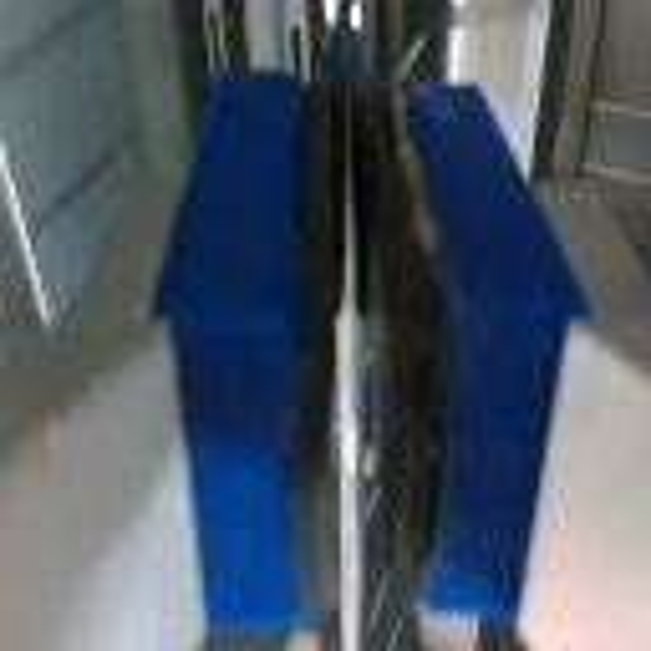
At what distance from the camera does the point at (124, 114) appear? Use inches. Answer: roughly 6 in
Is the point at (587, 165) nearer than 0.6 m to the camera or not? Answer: yep
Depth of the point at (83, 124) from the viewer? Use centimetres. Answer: roughly 14 cm
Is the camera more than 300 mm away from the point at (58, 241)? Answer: nope
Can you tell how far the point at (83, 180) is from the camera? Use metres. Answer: roughly 0.14 m
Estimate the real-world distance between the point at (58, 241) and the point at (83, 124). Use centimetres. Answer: roughly 2 cm
